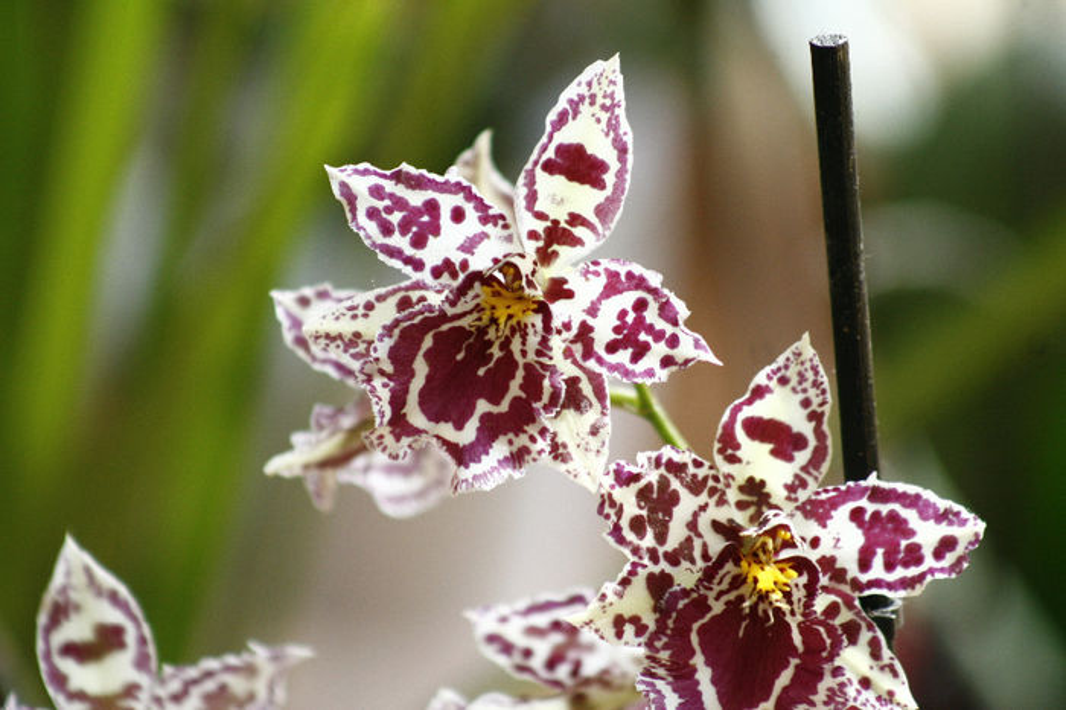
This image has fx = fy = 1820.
Input: In this image, is the purple speckled petal at pixel (x=468, y=384) narrower than 2 centimeters? (Y/N)
Output: N
